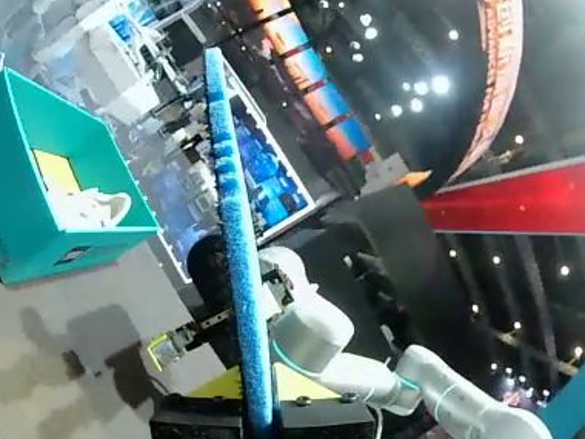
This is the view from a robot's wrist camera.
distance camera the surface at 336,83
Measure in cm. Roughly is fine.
635 cm.
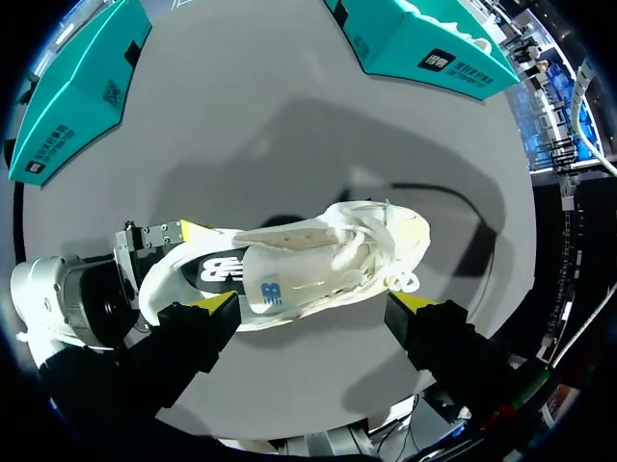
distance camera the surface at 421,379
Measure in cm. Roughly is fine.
27 cm.
